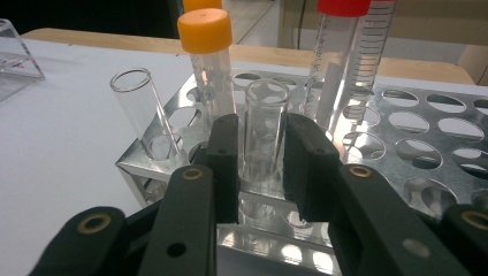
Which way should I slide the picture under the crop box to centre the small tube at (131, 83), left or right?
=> Right
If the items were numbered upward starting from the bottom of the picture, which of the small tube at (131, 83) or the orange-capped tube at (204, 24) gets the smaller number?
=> The small tube
